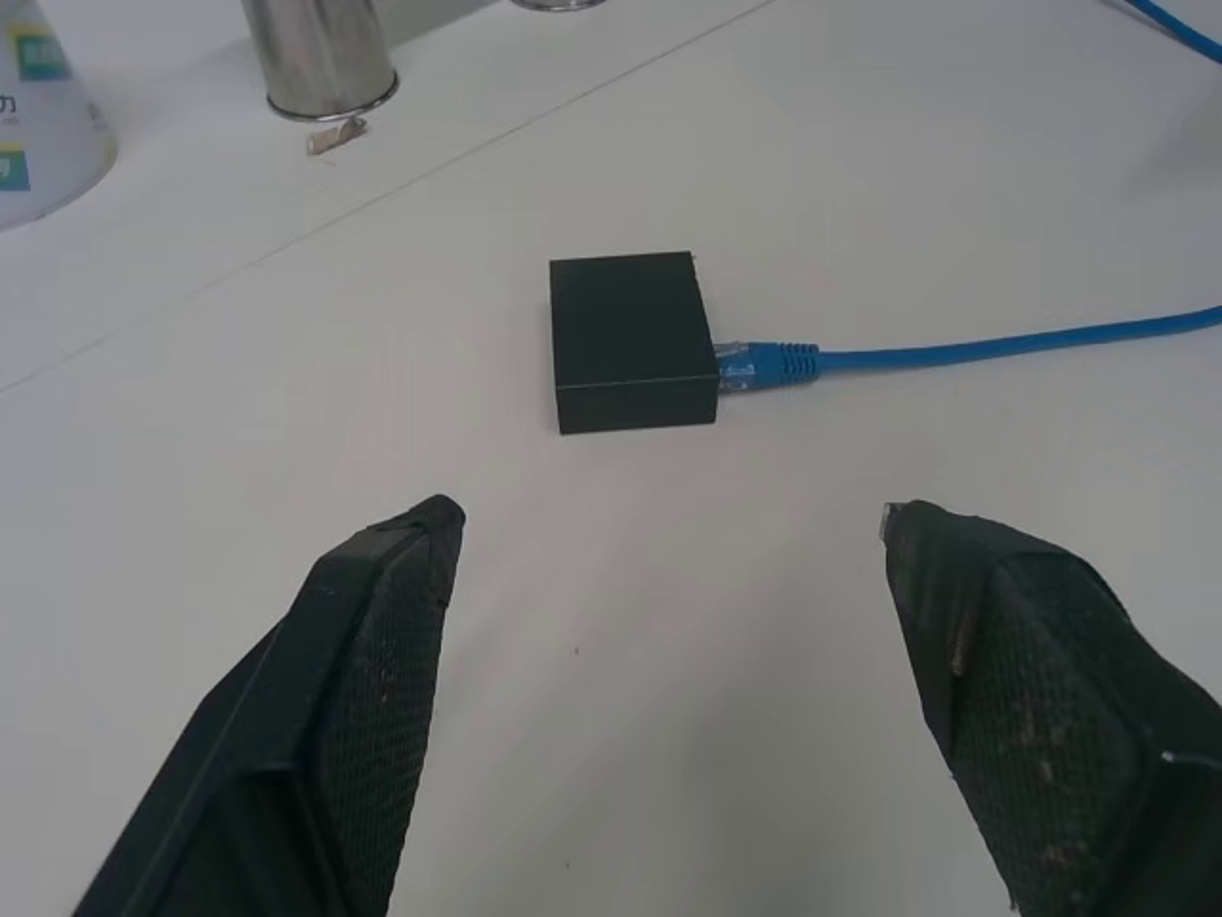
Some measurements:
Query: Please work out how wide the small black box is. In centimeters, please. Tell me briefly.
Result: The span of the small black box from edge to edge is 4.4 cm.
